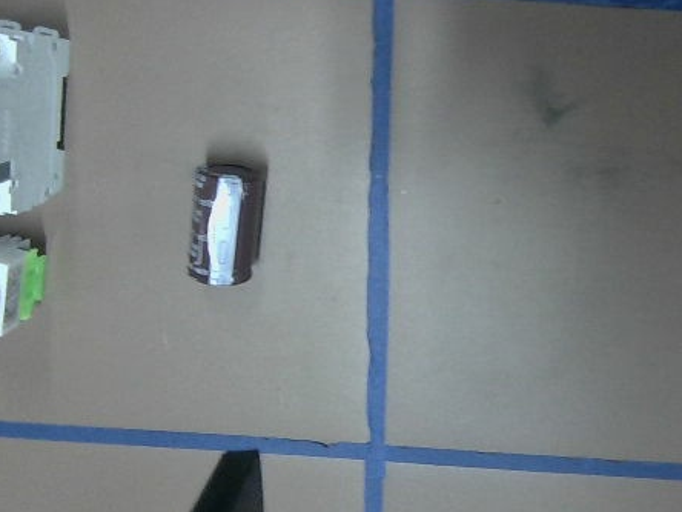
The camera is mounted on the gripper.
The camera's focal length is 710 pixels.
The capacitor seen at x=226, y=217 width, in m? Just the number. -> 0.03
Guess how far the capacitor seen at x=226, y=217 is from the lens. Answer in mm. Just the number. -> 317
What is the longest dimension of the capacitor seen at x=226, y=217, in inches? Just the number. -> 2
